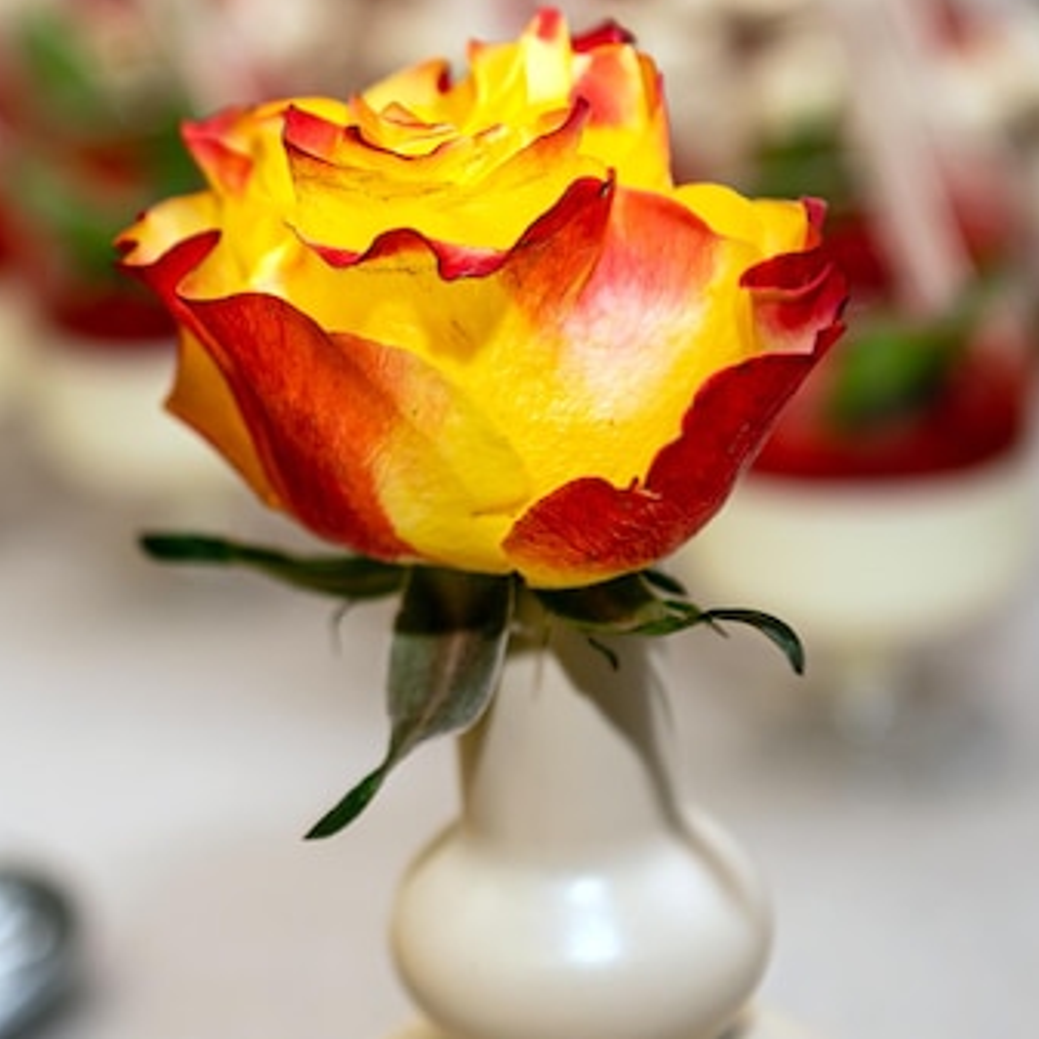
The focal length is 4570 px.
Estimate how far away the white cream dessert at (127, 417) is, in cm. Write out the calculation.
Endpoints: (42, 341), (239, 485)
Real span ~ 4.0 cm
Span in the image = sqrt((239 - 42)**2 + (485 - 341)**2) = 244 px
Depth = focal length * real span / span in the image = 4570 * 4.0 / 244 = 74.9 cm
